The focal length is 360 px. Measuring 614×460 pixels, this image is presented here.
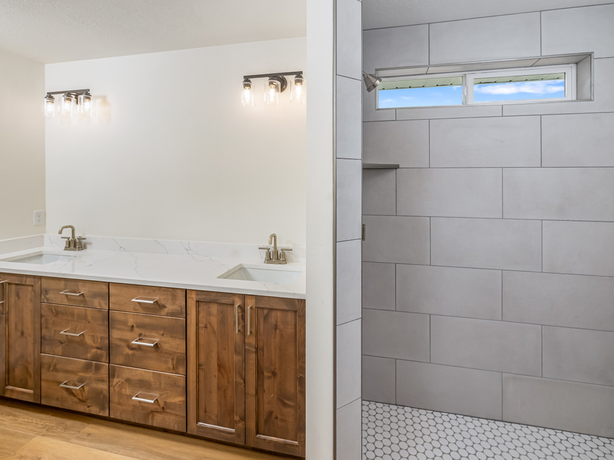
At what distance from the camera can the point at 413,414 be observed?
2.14 m

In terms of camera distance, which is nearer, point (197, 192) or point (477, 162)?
point (477, 162)

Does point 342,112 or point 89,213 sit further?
point 89,213

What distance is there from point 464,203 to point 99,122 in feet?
8.56

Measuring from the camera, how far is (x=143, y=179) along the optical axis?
259cm

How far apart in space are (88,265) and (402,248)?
1.92 m

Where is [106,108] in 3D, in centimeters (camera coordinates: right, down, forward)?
(-147, -89, 263)

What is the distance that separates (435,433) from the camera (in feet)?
6.48

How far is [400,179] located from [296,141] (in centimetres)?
71

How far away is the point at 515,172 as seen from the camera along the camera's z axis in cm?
200

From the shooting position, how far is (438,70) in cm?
214

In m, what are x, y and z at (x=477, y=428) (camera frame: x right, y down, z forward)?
(0.97, 1.13, 2.01)

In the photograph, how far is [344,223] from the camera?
150 centimetres

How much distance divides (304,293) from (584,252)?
1568 mm

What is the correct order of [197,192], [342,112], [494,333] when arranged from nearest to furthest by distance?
[342,112] → [494,333] → [197,192]

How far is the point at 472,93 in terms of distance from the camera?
211 cm

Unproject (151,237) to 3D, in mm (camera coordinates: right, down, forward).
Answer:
(-1128, 54, 2606)

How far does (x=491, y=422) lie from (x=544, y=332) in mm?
612

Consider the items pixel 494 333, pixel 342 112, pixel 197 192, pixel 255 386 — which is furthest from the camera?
pixel 197 192

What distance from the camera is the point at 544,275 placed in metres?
1.99

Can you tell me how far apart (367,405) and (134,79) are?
2.72 metres

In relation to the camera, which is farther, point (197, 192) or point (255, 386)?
point (197, 192)

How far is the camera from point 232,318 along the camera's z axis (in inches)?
69.4
